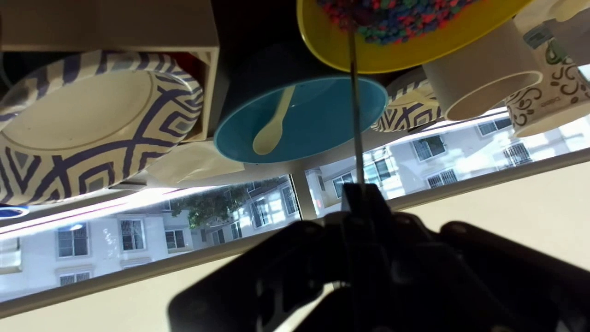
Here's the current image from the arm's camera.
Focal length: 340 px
> The point at (113,133) and the pale spoon located at (272,134): which of them is farther from the lens?
the pale spoon located at (272,134)
> I'd like the distance from the camera to the blue bowl located at (317,124). Answer in inches.
16.1 in
> If I drew a straight line from the pale spoon located at (272,134) to the blue bowl located at (317,124), how long would it be (inches)?
2.4 in
> How far into the scene is the point at (414,128), counting from the camera (inches)?
24.8 in
> Say the depth of the point at (84,93). Answer in inches.
9.5 in
> In this photo, does the point at (29,269) lie less than 70 in from the point the shot was taken from? (yes/no)
yes
